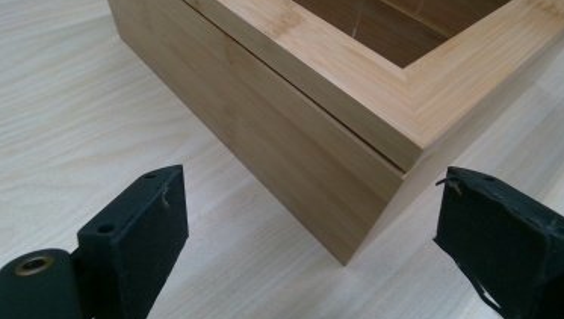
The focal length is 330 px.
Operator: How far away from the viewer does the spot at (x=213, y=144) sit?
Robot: Roughly 0.196 m.
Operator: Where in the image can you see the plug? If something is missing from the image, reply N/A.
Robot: N/A
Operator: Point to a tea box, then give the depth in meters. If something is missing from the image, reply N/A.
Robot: (x=319, y=114), 0.114 m
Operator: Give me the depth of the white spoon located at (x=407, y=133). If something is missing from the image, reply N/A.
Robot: N/A
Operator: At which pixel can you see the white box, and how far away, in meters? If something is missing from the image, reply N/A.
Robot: N/A
